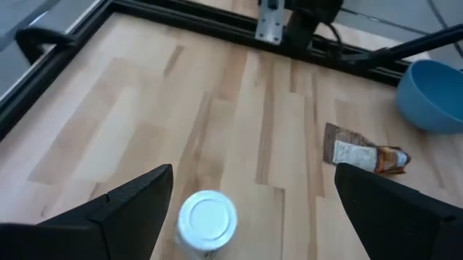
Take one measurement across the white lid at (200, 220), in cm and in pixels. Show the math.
Actual span ≈ 4.4 cm
Edges: (179, 220), (236, 220)
Span in the image = 236 - 179 = 57 px
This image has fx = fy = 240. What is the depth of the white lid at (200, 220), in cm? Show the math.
Distance from the camera = focal length × actual span / span in the image = 240 × 4.4 / 57 = 18.5 cm
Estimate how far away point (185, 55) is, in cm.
41.9
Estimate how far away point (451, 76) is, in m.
0.430
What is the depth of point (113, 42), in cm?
40.3
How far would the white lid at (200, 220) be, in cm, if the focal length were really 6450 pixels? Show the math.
Distance from the camera = focal length × actual span / span in the image = 6450 × 4.4 / 57 = 497.9 cm
